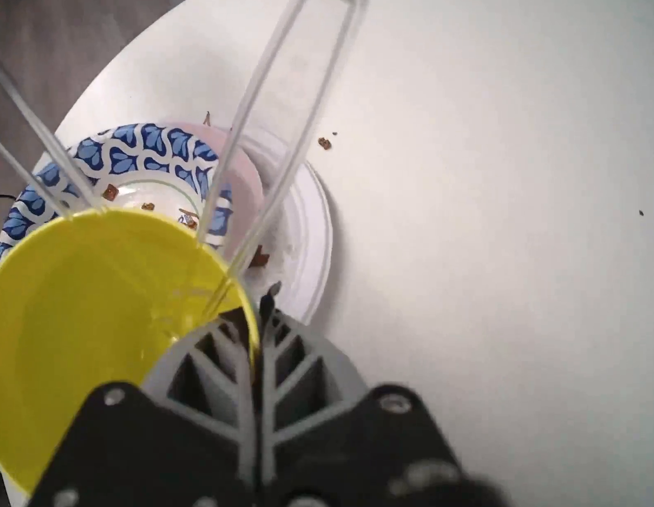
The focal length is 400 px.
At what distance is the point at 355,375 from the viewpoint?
9.4 centimetres

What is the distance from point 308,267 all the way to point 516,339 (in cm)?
14.0

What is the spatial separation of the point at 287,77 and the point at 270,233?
0.591ft

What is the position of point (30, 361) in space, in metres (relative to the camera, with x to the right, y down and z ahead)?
(-0.113, 0.044, 0.135)

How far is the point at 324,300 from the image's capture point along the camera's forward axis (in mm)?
281

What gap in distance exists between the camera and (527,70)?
37.0cm

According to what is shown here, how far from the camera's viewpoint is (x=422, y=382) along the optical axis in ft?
0.839

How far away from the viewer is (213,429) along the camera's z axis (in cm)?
7.3

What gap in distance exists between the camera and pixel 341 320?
27.5cm

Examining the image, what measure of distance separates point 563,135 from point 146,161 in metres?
0.347

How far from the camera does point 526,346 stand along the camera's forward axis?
0.861 ft

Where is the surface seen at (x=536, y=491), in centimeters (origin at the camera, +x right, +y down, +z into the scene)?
(12.1, 13.5, 22.5)

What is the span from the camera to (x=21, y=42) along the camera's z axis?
1.800m

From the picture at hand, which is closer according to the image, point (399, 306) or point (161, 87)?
point (399, 306)

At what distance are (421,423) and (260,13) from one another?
493 millimetres

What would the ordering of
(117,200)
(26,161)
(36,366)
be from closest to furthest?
(36,366) < (117,200) < (26,161)

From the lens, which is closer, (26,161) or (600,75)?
(600,75)

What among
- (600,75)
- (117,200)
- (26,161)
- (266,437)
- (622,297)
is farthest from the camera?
(26,161)

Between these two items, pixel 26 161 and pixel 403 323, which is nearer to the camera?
pixel 403 323

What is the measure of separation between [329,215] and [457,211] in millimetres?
94

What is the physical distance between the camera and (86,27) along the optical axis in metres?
1.793

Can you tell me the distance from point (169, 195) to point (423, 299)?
21.0 centimetres

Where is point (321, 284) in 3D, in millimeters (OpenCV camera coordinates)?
(-2, 21, 268)
